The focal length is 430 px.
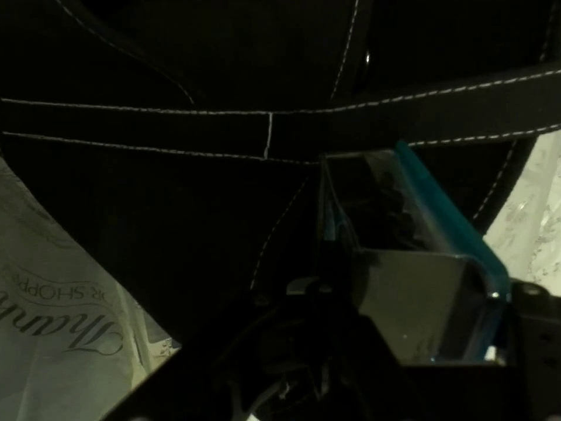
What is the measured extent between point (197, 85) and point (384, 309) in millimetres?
175

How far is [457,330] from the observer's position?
0.127 meters

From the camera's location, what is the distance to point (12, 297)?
1.114 ft

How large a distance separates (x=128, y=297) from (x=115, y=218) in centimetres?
15.6

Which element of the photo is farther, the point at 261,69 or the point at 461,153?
the point at 261,69

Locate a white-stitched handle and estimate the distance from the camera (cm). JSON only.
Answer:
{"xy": [474, 114], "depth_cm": 16.9}

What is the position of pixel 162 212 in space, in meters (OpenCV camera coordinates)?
(-0.072, 0.001, 0.270)

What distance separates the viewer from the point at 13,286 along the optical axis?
1.134 feet

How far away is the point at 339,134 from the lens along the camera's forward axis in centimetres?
19.8

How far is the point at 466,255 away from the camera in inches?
5.00

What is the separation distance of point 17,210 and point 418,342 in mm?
393

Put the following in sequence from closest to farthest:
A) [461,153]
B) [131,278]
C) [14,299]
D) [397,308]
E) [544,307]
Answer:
[544,307]
[397,308]
[461,153]
[131,278]
[14,299]

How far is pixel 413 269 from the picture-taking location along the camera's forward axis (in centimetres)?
12.9

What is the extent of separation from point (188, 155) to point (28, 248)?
8.75 inches

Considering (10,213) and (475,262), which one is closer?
(475,262)

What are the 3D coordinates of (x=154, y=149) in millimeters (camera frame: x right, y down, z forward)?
(-76, -37, 267)

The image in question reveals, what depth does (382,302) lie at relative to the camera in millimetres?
132

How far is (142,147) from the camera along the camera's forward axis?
0.271m
